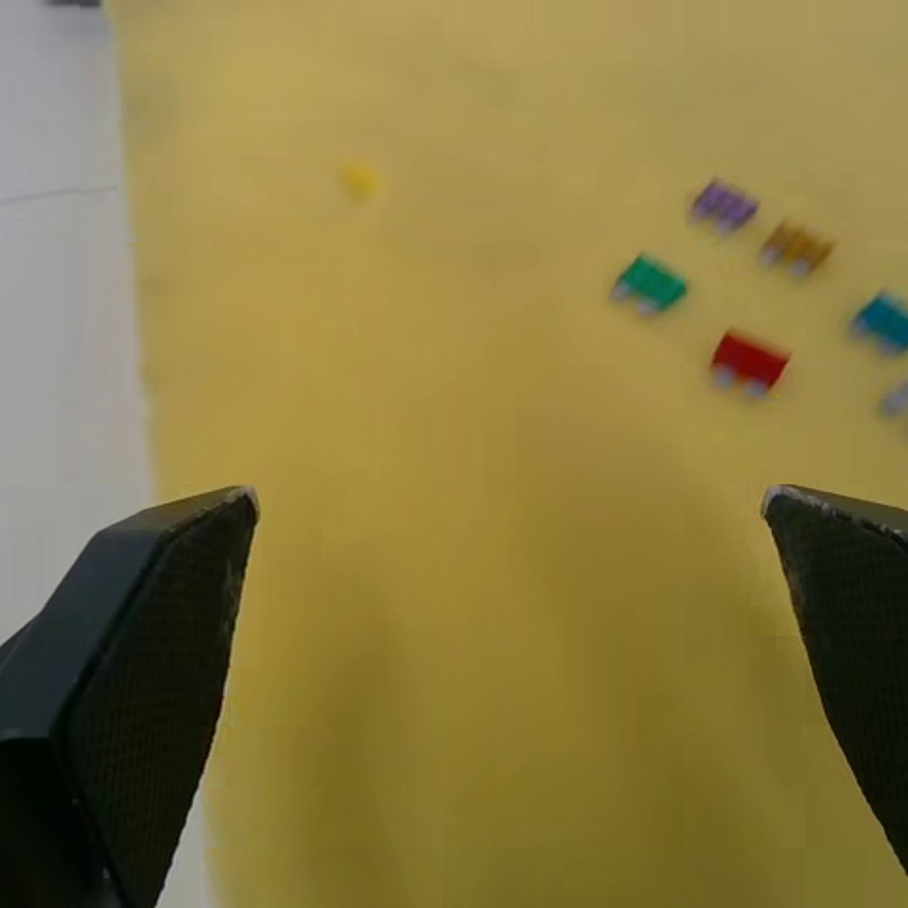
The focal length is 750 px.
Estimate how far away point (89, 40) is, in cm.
33.8
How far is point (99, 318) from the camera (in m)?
0.224
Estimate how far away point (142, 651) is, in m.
0.066
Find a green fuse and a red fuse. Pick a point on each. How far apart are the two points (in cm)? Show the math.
Green fuse: pixel (646, 282), depth ≈ 22.4 cm
Red fuse: pixel (742, 360), depth ≈ 20.4 cm
Difference across the image ≈ 3.3 cm
Depth difference = 22.4 − 20.4 = 2.0 cm
Straight-line distance = √(difference across the image² + depth difference²) = √(3.3² + 2.0²) = 3.9 cm
